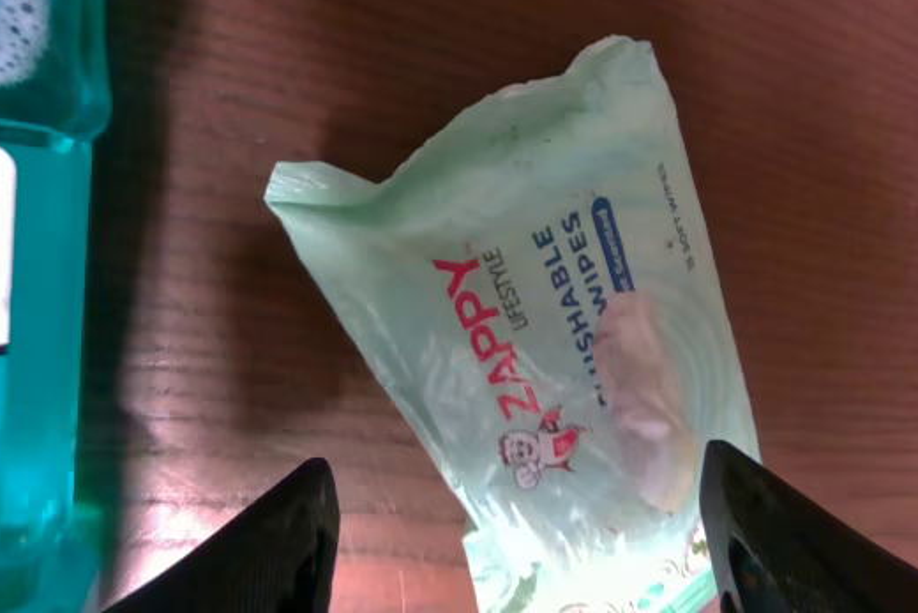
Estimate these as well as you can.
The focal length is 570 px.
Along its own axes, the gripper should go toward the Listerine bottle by 55 millimeters left and 64 millimeters up.
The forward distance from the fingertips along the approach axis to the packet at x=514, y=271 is 20 millimeters.
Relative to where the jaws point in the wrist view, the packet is 33 millimeters up.
